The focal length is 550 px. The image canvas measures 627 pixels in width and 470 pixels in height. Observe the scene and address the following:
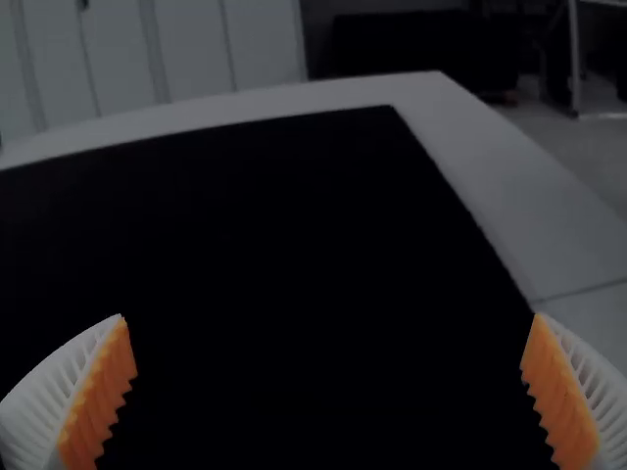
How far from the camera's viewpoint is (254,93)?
106.5 cm

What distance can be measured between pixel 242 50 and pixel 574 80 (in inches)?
83.13

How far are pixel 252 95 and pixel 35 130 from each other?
10.046 ft

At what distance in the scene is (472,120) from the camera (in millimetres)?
822

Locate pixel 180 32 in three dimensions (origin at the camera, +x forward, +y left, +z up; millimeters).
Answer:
(3157, 905, 1376)

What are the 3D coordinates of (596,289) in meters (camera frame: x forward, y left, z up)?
(0.436, -0.253, -0.041)

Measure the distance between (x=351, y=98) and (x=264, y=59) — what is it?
256.8 centimetres

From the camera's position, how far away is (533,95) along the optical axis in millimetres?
3288

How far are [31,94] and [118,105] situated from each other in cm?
71.0

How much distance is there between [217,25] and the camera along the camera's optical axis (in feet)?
10.38

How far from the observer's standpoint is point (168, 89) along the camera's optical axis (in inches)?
132.37

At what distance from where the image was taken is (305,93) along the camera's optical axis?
1022 mm

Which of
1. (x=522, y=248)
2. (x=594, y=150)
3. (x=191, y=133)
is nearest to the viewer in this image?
(x=522, y=248)

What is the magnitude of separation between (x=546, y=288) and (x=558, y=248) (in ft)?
0.24

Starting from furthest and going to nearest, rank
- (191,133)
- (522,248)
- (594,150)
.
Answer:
(594,150), (191,133), (522,248)

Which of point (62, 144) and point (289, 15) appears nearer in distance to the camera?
point (62, 144)

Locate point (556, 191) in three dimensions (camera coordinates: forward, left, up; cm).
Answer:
(60.0, -28.7, 6.5)

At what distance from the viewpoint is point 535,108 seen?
305.6cm

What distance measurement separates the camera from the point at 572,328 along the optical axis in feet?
1.30

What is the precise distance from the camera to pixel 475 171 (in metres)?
0.66

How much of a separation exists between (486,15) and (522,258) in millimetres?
3523

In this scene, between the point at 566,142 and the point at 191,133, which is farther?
the point at 566,142

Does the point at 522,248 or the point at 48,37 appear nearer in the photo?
the point at 522,248
